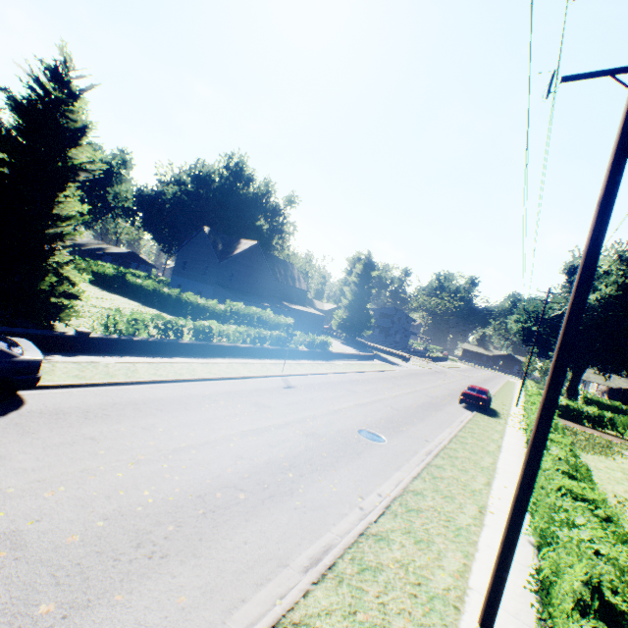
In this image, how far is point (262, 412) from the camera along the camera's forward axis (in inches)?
458

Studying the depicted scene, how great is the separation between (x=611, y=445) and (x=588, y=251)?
28.4 meters

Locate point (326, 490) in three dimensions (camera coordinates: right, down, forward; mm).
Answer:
(302, 4336, 7730)

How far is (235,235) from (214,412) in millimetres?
55491

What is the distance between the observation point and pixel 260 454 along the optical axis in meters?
8.55

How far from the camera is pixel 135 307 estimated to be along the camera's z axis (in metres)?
29.0

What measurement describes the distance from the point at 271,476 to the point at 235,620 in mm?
3524

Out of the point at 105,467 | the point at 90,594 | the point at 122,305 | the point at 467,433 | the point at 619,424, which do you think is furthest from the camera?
the point at 619,424

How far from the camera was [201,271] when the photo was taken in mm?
43000

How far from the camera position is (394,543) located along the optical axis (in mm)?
6312

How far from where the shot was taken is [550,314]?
4350 cm

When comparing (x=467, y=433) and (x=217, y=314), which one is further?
(x=217, y=314)

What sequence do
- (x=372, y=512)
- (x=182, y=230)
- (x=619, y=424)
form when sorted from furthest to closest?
(x=182, y=230)
(x=619, y=424)
(x=372, y=512)

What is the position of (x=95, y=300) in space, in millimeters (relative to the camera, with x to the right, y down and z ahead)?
(-18567, -1127, 26703)

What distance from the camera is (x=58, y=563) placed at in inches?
167

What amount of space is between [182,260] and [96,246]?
120ft

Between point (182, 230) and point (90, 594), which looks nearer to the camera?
point (90, 594)

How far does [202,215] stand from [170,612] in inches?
2206

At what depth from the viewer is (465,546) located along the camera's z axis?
683 centimetres

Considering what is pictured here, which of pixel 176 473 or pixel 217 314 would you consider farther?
pixel 217 314

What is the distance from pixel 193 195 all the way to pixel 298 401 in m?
52.3

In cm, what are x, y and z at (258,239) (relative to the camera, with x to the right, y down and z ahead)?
(-972, -1299, 5506)

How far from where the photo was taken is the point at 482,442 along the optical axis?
15.2 m
